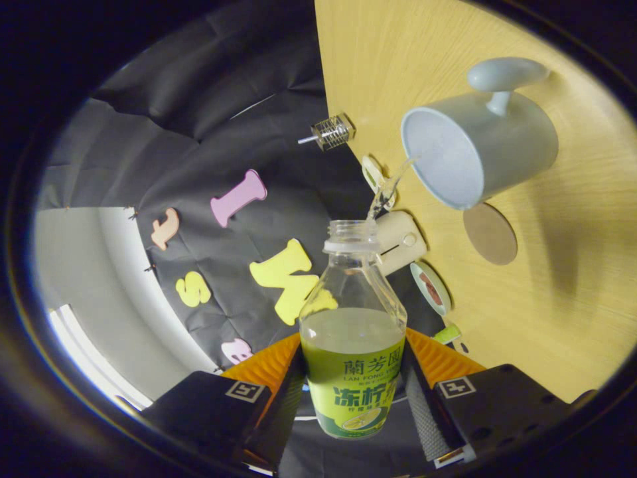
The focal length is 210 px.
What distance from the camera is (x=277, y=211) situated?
2.722 ft

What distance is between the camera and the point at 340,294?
0.329ft

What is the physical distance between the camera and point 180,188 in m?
0.923

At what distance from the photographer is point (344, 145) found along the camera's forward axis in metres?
0.739

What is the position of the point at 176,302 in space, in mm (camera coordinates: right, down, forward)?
(-887, 421, 1026)

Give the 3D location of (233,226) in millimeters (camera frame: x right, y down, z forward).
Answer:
(-379, -62, 890)

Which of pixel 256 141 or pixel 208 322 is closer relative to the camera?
pixel 256 141

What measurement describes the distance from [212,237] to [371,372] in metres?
0.993

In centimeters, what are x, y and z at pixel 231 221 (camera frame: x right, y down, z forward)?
(-38.9, -8.9, 88.8)

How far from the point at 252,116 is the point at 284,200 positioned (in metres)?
0.502

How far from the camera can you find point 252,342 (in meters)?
0.963

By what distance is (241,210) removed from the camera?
2.842ft

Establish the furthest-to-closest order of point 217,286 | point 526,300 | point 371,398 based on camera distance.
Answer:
point 217,286 → point 526,300 → point 371,398

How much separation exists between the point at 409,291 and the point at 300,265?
0.442 meters

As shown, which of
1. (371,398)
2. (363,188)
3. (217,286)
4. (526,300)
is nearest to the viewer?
(371,398)

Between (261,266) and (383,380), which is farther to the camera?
(261,266)

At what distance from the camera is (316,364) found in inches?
3.64

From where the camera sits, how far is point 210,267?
942mm

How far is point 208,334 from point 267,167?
1081 mm

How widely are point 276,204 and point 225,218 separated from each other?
10.31 inches

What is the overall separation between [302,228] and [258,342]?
0.713 metres

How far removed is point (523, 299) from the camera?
0.175 m

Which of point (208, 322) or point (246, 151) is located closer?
point (246, 151)
